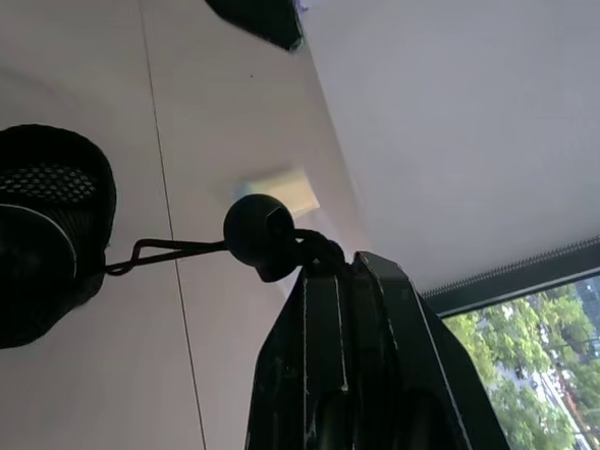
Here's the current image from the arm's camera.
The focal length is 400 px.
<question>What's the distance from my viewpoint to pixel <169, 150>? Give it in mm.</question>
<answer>388</answer>
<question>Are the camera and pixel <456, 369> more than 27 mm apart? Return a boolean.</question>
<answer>True</answer>
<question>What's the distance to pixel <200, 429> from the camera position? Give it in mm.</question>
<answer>307</answer>
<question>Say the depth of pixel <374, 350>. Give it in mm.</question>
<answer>67</answer>
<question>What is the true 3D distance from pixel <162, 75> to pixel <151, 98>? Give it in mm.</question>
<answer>40</answer>
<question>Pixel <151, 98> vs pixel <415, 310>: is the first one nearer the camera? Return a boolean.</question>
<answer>False</answer>
